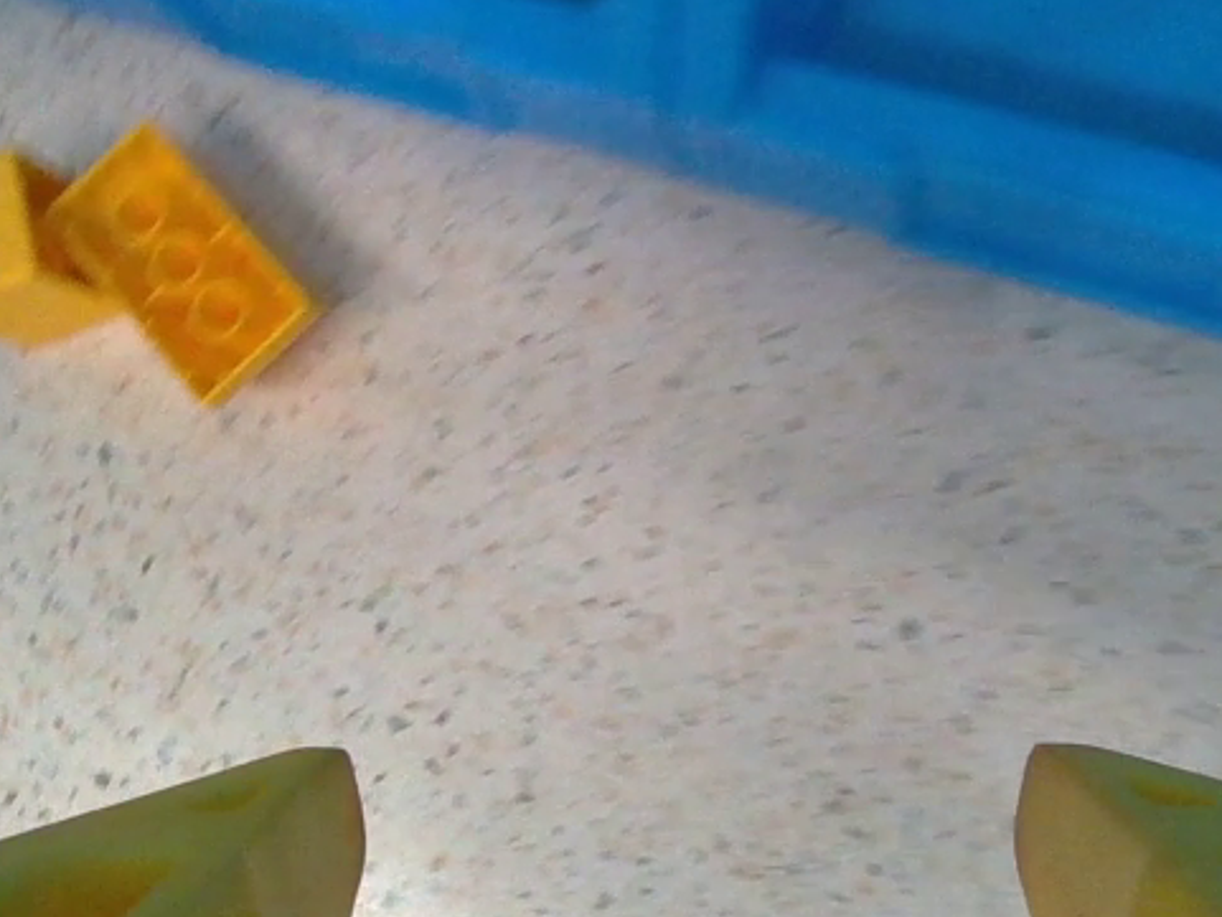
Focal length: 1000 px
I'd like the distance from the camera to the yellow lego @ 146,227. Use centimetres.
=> 22.3 centimetres
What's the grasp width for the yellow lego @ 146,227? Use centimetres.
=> 3.1 centimetres
